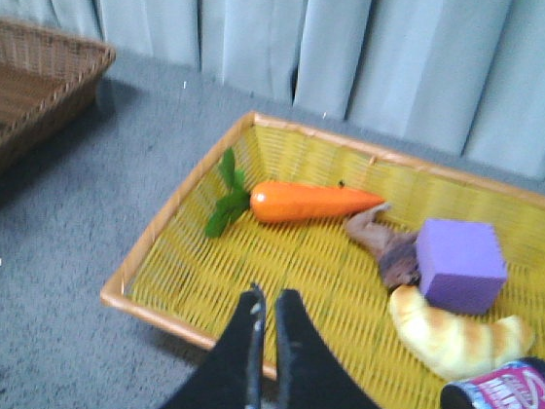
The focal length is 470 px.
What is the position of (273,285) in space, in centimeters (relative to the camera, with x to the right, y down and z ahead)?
(0.1, 7.5, 44.0)

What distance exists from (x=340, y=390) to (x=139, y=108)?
0.620 metres

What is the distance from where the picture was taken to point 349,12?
0.568 metres

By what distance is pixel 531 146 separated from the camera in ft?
1.943

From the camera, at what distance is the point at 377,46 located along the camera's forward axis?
1.999 feet

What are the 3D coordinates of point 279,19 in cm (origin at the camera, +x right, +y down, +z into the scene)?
(0.9, -23.1, 59.5)

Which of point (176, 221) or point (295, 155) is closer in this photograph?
point (176, 221)

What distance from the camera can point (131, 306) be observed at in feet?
1.116

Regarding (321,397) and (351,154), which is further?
(351,154)

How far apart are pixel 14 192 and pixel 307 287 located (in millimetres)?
324

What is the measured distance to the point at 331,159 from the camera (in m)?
0.520

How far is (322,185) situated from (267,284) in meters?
0.144

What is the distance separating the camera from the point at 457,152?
25.02 inches

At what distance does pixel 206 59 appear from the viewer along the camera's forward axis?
0.715m

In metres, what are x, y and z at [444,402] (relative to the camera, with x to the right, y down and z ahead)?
(0.124, 0.143, 0.352)

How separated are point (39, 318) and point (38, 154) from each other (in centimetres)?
23.0

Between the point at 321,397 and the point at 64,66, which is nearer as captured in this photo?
the point at 321,397

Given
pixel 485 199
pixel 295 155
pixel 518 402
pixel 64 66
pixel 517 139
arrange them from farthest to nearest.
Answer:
pixel 64 66 → pixel 517 139 → pixel 295 155 → pixel 485 199 → pixel 518 402

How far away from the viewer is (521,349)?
37.9cm

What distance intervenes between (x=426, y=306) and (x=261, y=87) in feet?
1.326

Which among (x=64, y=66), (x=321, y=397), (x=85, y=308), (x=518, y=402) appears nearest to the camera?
(x=321, y=397)

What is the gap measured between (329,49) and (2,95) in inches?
16.66

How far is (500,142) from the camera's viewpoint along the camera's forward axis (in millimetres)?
614
